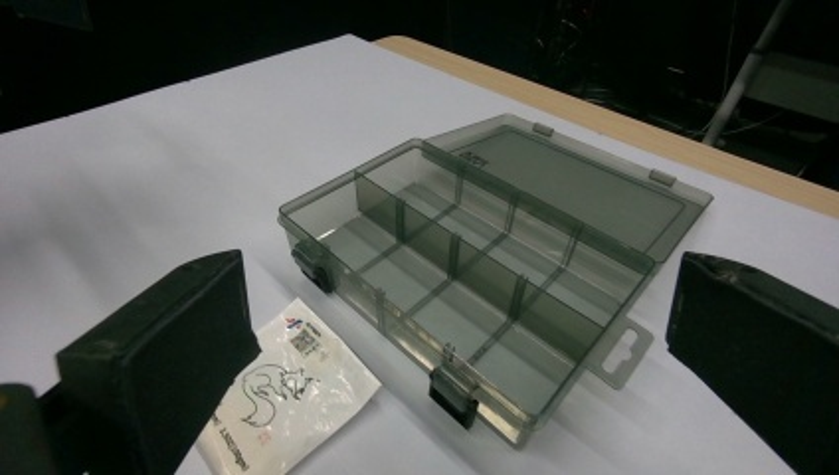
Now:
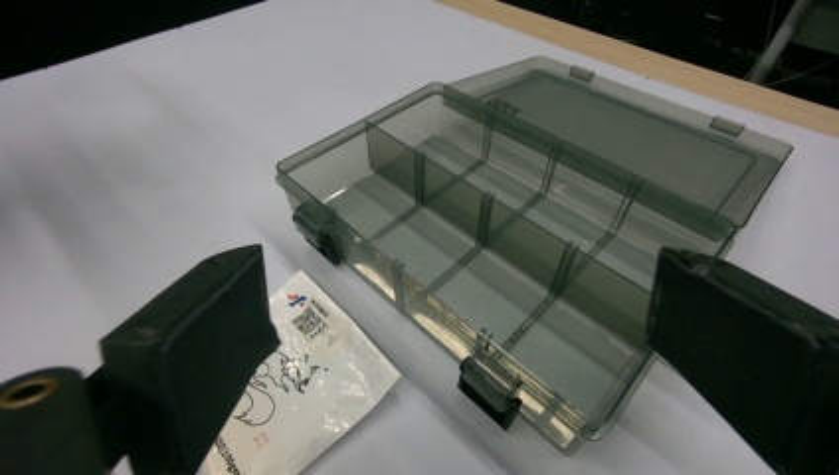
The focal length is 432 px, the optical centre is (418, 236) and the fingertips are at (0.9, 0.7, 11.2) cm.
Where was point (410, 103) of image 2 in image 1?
[393, 156]
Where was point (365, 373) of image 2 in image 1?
[352, 383]
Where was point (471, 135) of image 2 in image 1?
[446, 183]
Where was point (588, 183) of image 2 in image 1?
[542, 225]
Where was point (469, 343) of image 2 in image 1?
[437, 356]
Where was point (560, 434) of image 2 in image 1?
[510, 430]
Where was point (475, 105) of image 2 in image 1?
[448, 158]
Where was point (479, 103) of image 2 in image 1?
[452, 157]
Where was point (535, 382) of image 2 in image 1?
[489, 386]
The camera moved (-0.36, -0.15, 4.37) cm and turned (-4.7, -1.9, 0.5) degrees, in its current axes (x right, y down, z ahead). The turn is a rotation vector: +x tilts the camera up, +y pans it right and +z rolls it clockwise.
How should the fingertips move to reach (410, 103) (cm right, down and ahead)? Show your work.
Same point in image 1: (393, 156)
Lens distortion: small
Without the rotation = (393, 156) rotated by (4.7, 1.9, -0.5) degrees = (406, 119)
Shift in y = 119 - 103 = 16 px
Pixels from centre = 119 - 236 = -117 px
Depth = (focal length * move down - pixels from centre * move ahead) / shift = (432 * (-0.15) - (-117) * 4.37) / 16 = (-64.8 - (-511.29)) / 16 = 446.49 / 16 = 27.9 cm
Right of the camera = (x - centre x) * depth / focal length = (410 - 418) * 27.9 / 432 = -0.5 cm
Down from the camera = (y - centre y) * depth / focal length = (103 - 236) * 27.9 / 432 = -8.6 cm
Offset = (right, down, depth) - fingertips = (-0.5, -8.6, 27.9) - (0.9, 0.7, 11.2) = (-1.4, -9.3, 16.7) cm
Between the fingers? no
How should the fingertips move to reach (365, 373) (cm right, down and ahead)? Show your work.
Same point in image 1: (352, 383)
Lens distortion: small
Without the rotation = (352, 383) rotated by (4.7, 1.9, -0.5) degrees = (369, 344)
Shift in y = 344 - 373 = -29 px
Pixels from centre = 344 - 236 = 108 px
Depth = (focal length * move down - pixels from centre * move ahead) / shift = (432 * (-0.15) - 108 * 4.37) / (-29) = (-64.8 - 471.96) / (-29) = -536.76 / (-29) = 18.5 cm
Right of the camera = (x - centre x) * depth / focal length = (365 - 418) * 18.5 / 432 = -2.3 cm
Down from the camera = (y - centre y) * depth / focal length = (373 - 236) * 18.5 / 432 = 5.9 cm
Offset = (right, down, depth) - fingertips = (-2.3, 5.9, 18.5) - (0.9, 0.7, 11.2) = (-3.2, 5.2, 7.3) cm
Between the fingers? no
